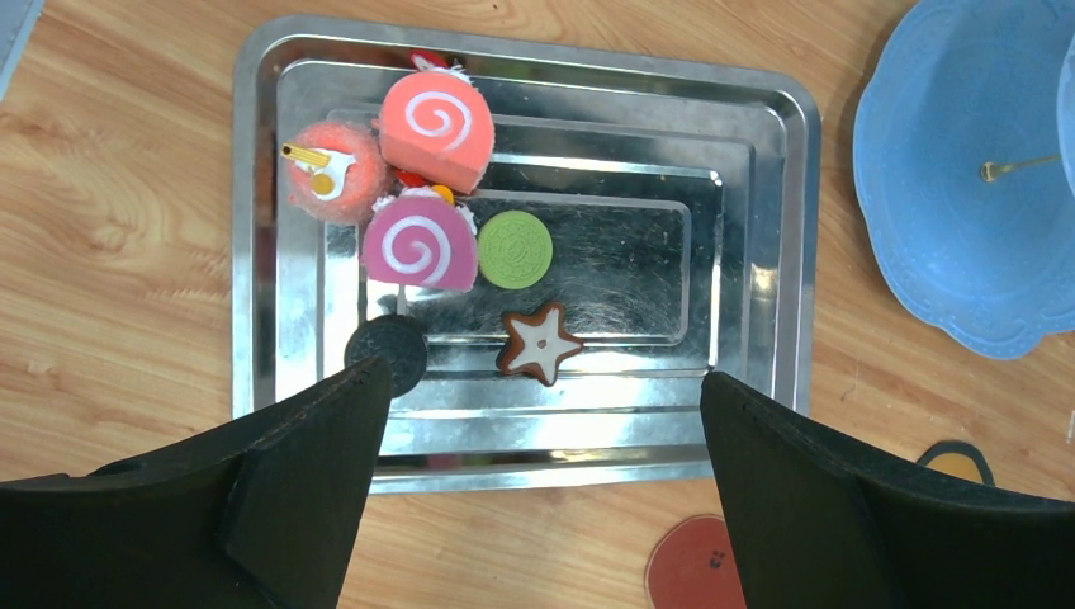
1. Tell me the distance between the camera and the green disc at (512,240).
31.7 centimeters
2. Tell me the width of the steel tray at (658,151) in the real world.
34.7 centimeters
